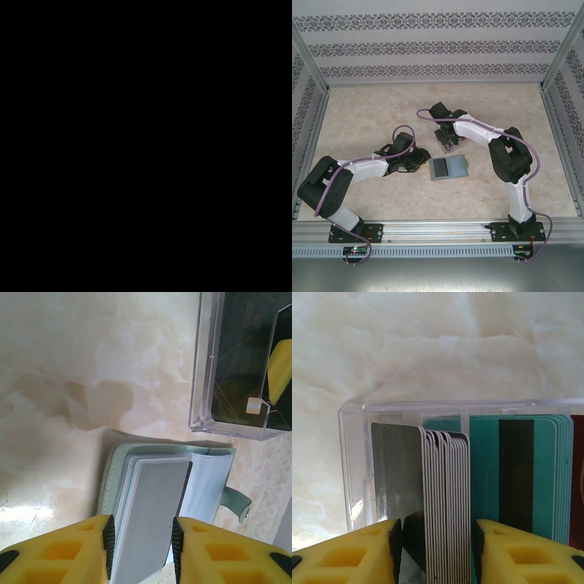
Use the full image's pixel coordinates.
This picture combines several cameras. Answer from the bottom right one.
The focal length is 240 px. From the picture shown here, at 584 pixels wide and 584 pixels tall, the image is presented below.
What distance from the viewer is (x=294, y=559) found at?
2.41 inches

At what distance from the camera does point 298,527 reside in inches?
4.85

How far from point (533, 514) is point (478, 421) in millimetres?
37

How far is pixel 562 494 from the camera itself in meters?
0.078

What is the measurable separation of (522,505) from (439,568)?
0.114ft

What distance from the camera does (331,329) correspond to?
116 mm

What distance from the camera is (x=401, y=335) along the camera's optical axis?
0.122 metres

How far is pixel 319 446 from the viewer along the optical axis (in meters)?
0.121

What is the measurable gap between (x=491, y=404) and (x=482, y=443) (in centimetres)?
5.3

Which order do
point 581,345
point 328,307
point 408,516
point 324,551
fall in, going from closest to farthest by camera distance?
1. point 324,551
2. point 408,516
3. point 328,307
4. point 581,345

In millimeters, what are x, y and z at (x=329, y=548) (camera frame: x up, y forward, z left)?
(-32, 67, 31)

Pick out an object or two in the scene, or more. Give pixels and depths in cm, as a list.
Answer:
- grey credit cards [445,493]: 7.5 cm

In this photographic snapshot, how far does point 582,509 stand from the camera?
0.092 metres

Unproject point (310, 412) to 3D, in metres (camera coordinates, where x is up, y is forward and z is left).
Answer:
(0.013, 0.119, 0.064)

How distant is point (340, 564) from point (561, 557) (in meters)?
0.062

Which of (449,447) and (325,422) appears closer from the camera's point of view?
(449,447)

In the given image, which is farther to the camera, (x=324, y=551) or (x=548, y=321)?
(x=548, y=321)

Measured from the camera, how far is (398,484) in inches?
3.70
